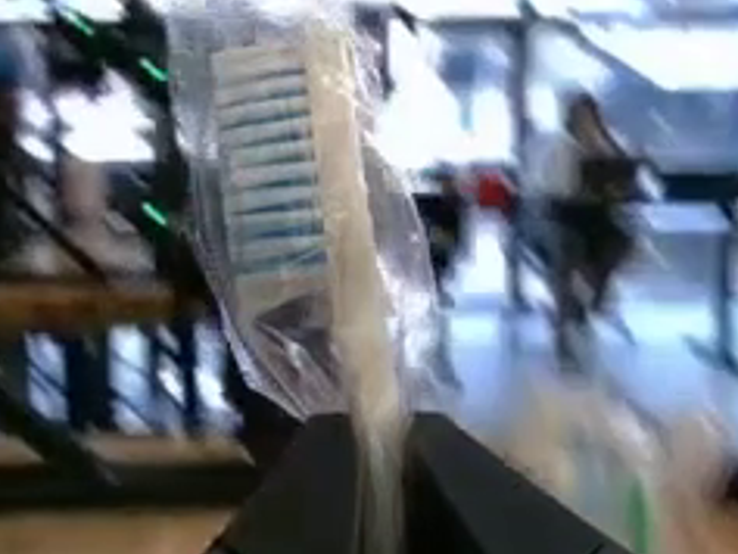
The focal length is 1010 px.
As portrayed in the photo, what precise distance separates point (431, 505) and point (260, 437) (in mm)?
731

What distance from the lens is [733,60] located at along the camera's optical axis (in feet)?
14.84

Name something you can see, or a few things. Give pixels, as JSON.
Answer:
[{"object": "toothbrush", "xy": [291, 150]}]

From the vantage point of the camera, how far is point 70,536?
0.70 metres

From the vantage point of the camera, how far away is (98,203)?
8.207 feet

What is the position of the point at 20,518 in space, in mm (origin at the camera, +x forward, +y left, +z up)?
(736, 260, -180)

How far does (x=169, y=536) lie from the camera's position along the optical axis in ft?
2.34

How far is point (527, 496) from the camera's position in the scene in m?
0.09

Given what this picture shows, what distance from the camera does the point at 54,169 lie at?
2583 millimetres

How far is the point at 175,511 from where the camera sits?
2.482ft

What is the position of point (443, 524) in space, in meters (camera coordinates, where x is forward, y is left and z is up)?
(0.083, -0.006, -0.020)

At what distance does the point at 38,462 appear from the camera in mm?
795
